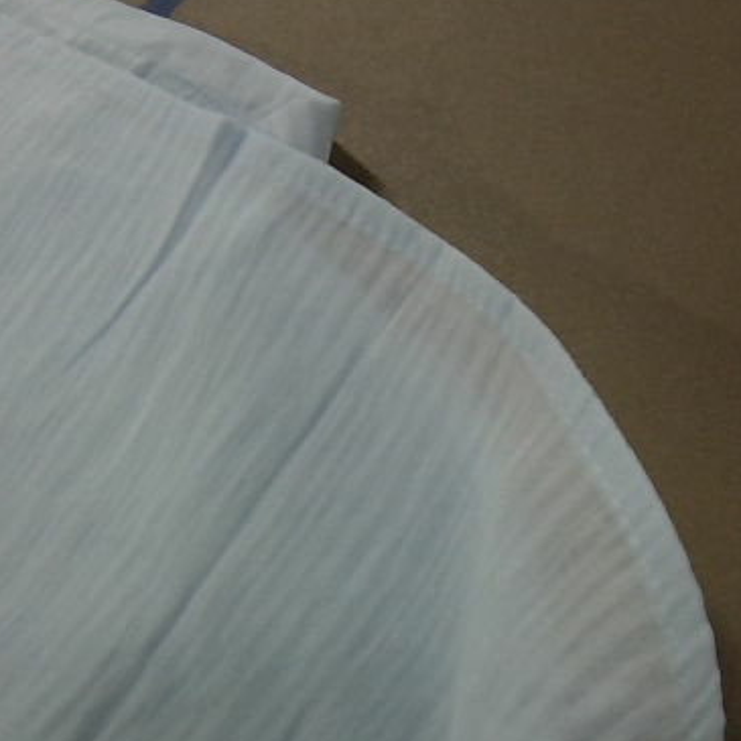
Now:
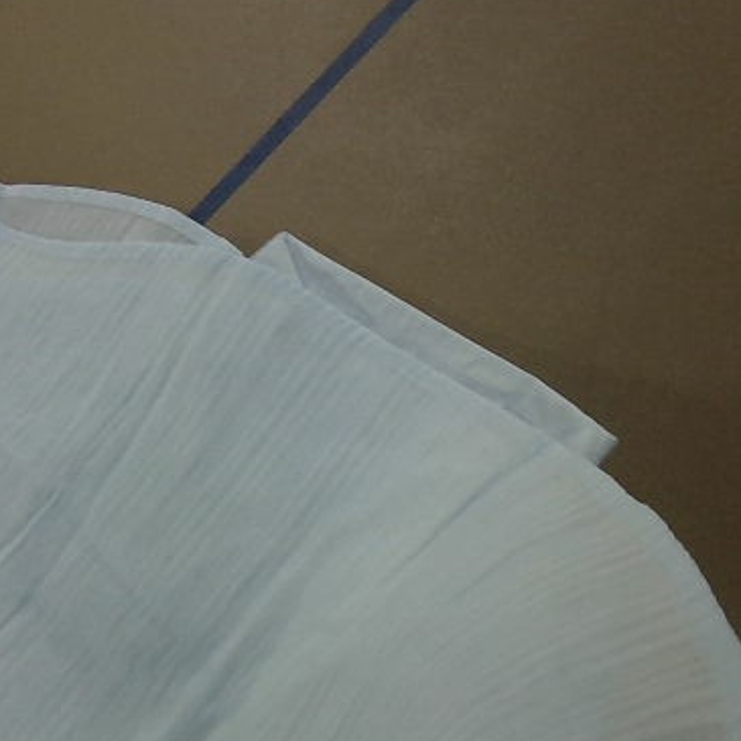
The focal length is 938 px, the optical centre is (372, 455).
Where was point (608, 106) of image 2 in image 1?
out of view
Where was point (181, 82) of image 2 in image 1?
out of view
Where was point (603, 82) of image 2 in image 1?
out of view
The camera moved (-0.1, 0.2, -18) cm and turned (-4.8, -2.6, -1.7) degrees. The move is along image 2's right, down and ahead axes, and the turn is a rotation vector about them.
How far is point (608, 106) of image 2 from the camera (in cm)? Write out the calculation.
In image 1: out of view, so can't triangulate
Depth by eye ~ 37.6 cm
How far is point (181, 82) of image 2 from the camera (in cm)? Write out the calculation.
In image 1: out of view, so can't triangulate
Depth by eye ~ 45.0 cm
